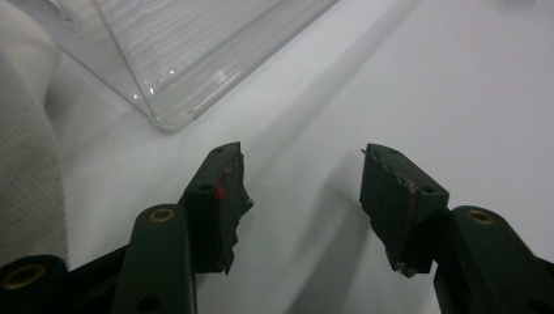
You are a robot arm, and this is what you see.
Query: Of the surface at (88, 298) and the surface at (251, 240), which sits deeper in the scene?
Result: The surface at (251, 240).
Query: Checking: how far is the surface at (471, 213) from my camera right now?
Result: 6.5 cm.
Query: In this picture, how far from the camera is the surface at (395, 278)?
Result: 9.4 cm.
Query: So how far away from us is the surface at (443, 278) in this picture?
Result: 6.6 cm.
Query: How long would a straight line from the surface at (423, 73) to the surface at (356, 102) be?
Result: 4.4 cm.
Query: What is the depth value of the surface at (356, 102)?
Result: 13.2 cm.
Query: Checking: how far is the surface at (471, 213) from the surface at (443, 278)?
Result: 1.6 cm.
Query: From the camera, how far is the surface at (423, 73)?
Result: 14.5 cm.
